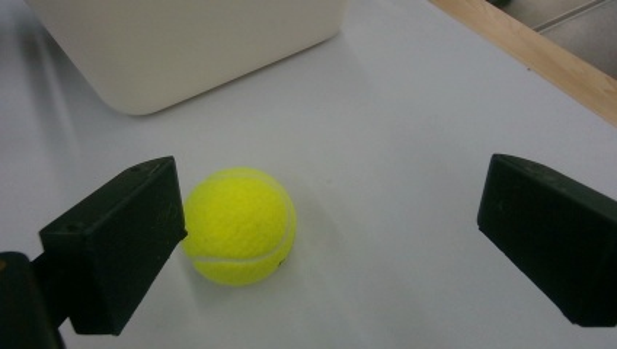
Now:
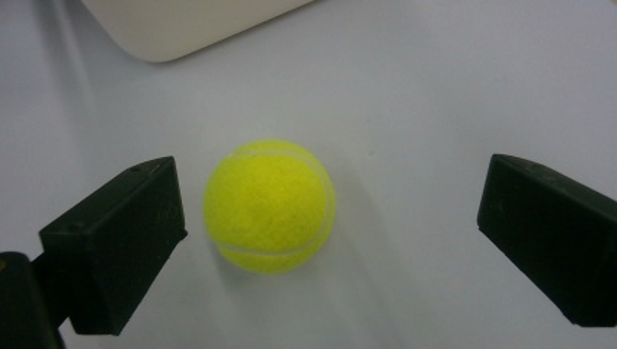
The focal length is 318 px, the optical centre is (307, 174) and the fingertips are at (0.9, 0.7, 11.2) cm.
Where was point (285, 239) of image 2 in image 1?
[251, 245]
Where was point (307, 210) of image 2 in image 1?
[269, 220]
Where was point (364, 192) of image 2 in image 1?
[325, 214]
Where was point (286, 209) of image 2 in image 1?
[251, 219]
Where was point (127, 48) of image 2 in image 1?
[111, 103]
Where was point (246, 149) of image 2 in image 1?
[217, 175]
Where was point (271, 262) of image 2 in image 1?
[239, 269]
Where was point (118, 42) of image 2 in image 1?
[103, 98]
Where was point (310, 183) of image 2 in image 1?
[272, 198]
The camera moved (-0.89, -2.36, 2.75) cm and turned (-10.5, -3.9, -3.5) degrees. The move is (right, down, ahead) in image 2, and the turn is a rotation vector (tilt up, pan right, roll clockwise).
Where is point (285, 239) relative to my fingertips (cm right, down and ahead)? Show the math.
Same point in image 1: (251, 245)
Lens distortion: small
With the camera's turn undone = (251, 245) rotated by (10.5, 3.9, 3.5) degrees = (272, 182)
Disparity in y = 182 - 239 = -57 px
Pixels from centre = 182 - 174 = 8 px
Depth = (focal length · move down - pixels from centre · move ahead) / disparity = (318 · (-2.36) - 8 · 2.75) / (-57) = (-750.48 - 22) / (-57) = -772.48 / (-57) = 13.6 cm
Right of the camera = (x - centre x) · depth / focal length = (285 - 307) · 13.6 / 318 = -0.9 cm
Down from the camera = (y - centre y) · depth / focal length = (239 - 174) · 13.6 / 318 = 2.8 cm
From the fingertips = (right, down, depth) - fingertips = (-0.9, 2.8, 13.6) - (0.9, 0.7, 11.2) = (-1.8, 2.1, 2.4) cm
Between the fingers? no
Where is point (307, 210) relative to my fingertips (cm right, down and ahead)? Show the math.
Same point in image 1: (269, 220)
Lens distortion: small
With the camera's turn undone = (269, 220) rotated by (10.5, 3.9, 3.5) degrees = (290, 160)
Disparity in y = 160 - 210 = -50 px
Pixels from centre = 160 - 174 = -14 px
Depth = (focal length · move down - pixels from centre · move ahead) / disparity = (318 · (-2.36) - (-14) · 2.75) / (-50) = (-750.48 - (-38.5)) / (-50) = -711.98 / (-50) = 14.2 cm
Right of the camera = (x - centre x) · depth / focal length = (307 - 307) · 14.2 / 318 = 0.0 cm
Down from the camera = (y - centre y) · depth / focal length = (210 - 174) · 14.2 / 318 = 1.6 cm
From the fingertips = (right, down, depth) - fingertips = (0.0, 1.6, 14.2) - (0.9, 0.7, 11.2) = (-0.9, 0.9, 3.0) cm
Between the fingers? no
